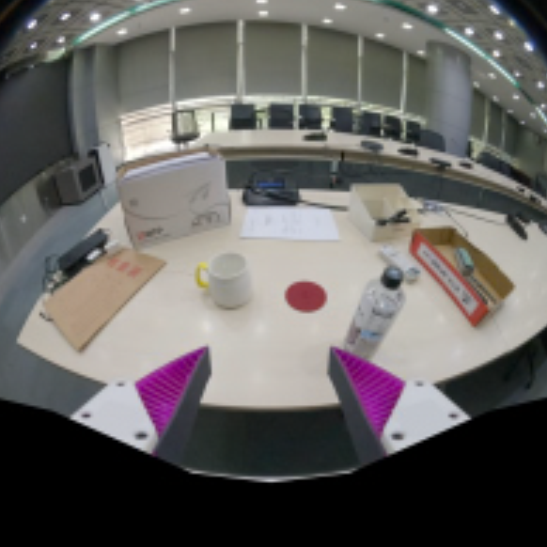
**Between the white box located at (176, 198) and the white mug located at (226, 283), which is nearer the lens?
Options: the white box | the white mug**
the white mug

**Estimate the camera's range to the brown board located at (100, 294).
Options: 36.3 cm | 52.3 cm**
52.3 cm

**Hey, which is nearer the camera, the pale table located at (266, 353) or the flat red disc located at (305, 297)?
Options: the pale table | the flat red disc**
the pale table

**Pixel (193, 74) and pixel (193, 257): which one is nearer to the camera?
Options: pixel (193, 74) | pixel (193, 257)**
pixel (193, 257)

**Judge whether pixel (274, 317) lies more than 60 cm away from the camera.
Options: Yes | No**
No

**Next: depth of pixel (308, 170) minus depth of pixel (280, 359).
Options: 1024.9 cm | 224.0 cm | 617.4 cm | 371.9 cm**
224.0 cm

**distance from camera to pixel (311, 170)?
Options: 171.4 cm | 416.2 cm | 267.1 cm**
267.1 cm

**How far back from the lens is pixel (404, 71)?
Options: 1766.5 cm | 808.9 cm | 3857.8 cm | 370.4 cm**
370.4 cm

